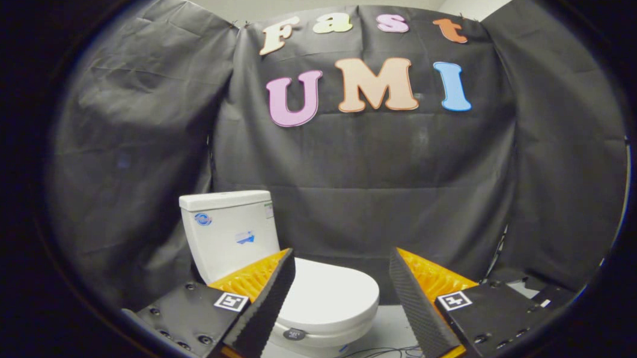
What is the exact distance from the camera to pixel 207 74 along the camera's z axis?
2.652ft

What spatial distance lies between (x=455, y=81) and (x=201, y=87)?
4.197ft

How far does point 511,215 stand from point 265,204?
1.204 m

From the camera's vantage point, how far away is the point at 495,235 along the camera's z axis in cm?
65.2

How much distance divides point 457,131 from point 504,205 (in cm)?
51.3

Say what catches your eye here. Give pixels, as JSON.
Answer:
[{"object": "lid", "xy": [330, 292]}]

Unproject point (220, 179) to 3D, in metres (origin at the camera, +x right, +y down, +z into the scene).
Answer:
(-0.530, 0.003, 0.965)

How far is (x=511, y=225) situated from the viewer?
0.625m

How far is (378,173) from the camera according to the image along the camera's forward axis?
2.639ft

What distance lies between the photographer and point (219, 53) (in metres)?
0.843

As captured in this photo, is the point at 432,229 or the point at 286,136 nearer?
the point at 432,229

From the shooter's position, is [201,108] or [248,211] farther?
[201,108]

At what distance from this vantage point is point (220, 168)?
0.966 meters

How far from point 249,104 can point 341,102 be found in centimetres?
50.4

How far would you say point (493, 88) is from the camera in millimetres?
590

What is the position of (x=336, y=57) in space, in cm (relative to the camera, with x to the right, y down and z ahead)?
(6.1, -67.8, 78.2)

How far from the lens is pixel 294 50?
2.796ft

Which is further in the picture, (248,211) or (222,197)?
(248,211)
